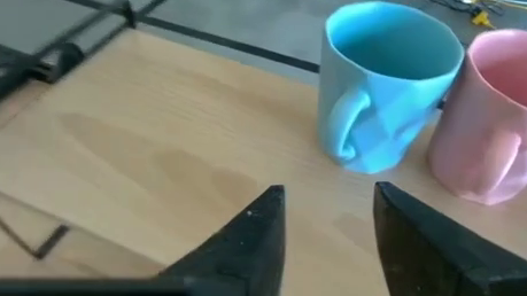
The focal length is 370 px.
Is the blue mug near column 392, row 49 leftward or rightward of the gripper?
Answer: Right.
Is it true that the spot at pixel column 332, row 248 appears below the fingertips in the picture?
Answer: Yes.
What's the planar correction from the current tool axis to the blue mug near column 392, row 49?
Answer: 6 cm to the right, 2 cm up.
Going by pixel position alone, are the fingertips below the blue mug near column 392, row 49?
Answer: Yes.
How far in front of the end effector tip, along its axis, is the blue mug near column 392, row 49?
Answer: About 19 cm.
